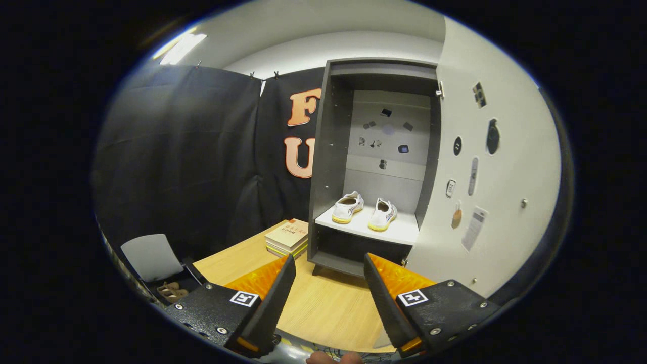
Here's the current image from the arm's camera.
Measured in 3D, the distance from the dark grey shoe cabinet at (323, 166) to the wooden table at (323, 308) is 0.577 m.
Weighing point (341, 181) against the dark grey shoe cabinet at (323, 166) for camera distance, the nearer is the dark grey shoe cabinet at (323, 166).
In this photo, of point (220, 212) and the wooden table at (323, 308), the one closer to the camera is the wooden table at (323, 308).
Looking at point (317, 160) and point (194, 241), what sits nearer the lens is point (317, 160).
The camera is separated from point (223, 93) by 0.838 m.
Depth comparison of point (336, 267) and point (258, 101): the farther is point (258, 101).
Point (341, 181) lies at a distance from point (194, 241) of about 1.132 m.
